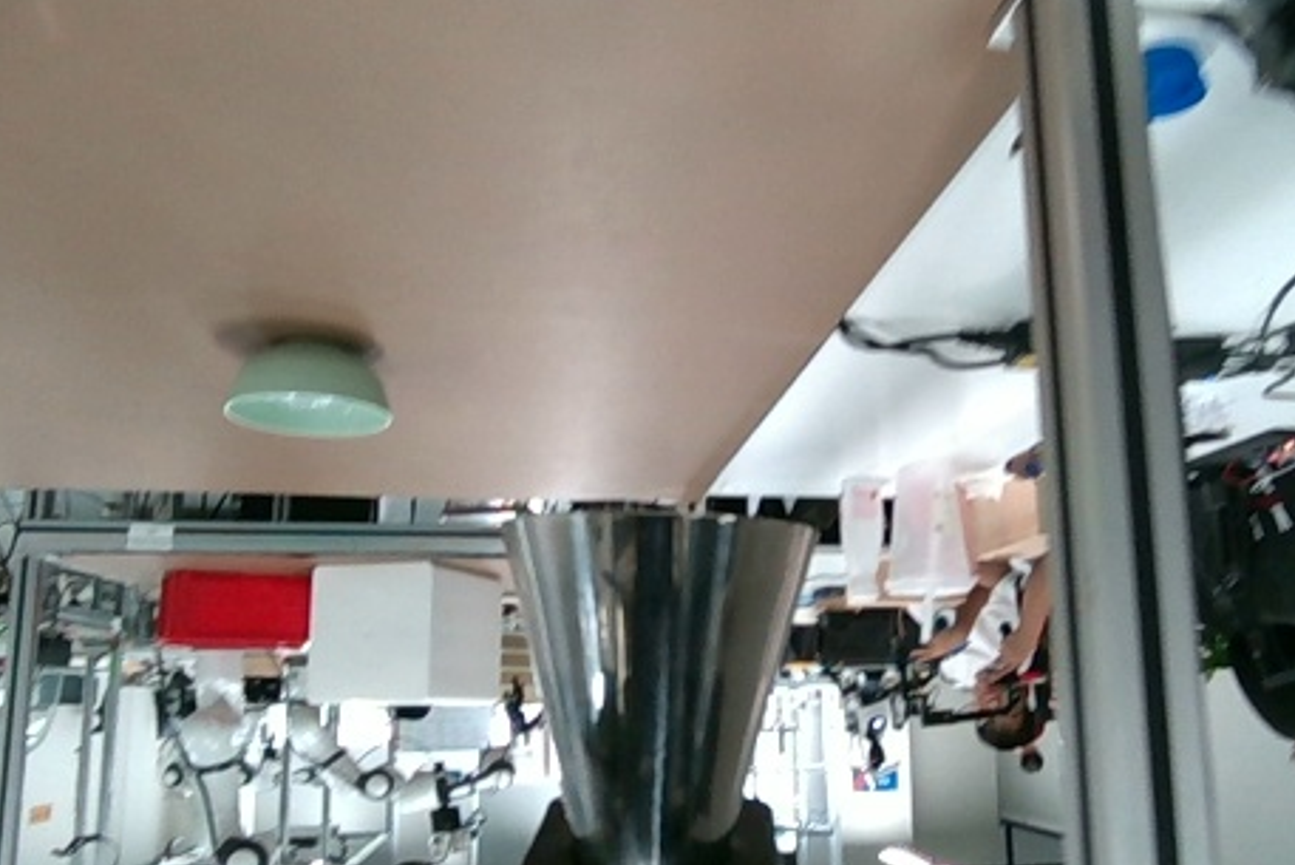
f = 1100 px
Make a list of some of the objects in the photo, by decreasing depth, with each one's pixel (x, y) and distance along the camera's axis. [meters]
red box: [196, 608], 2.358 m
white box: [417, 631], 2.206 m
clear plastic container: [860, 509], 1.564 m
clear plastic container: [930, 560], 1.471 m
green bowl: [321, 389], 0.880 m
blue round object: [1174, 75], 0.531 m

